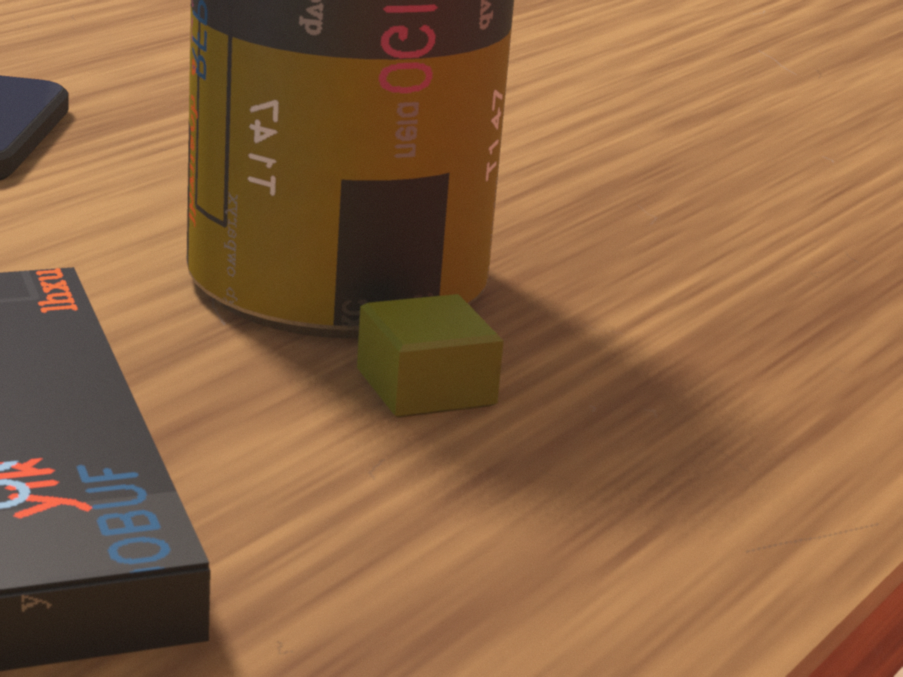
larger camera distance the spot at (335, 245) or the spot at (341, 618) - the spot at (335, 245)
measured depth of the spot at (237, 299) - 422mm
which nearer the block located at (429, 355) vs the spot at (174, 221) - the block located at (429, 355)
